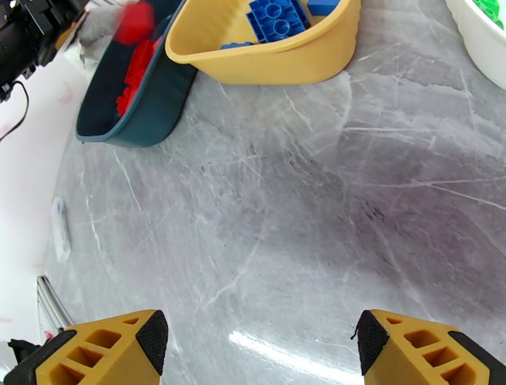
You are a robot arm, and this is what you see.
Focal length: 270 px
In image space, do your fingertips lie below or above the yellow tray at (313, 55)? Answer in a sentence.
The fingertips appear below the yellow tray at (313, 55) in the image.

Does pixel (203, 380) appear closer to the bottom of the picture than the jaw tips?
Yes.

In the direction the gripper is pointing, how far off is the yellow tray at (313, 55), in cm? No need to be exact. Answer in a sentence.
Moving straight along its axis, the tool tip reaches the level of the yellow tray at (313, 55) after 11 centimetres.

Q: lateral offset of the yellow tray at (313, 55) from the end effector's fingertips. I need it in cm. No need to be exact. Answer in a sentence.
The side-to-side move that centers the gripper on the yellow tray at (313, 55) is 3 centimetres right.

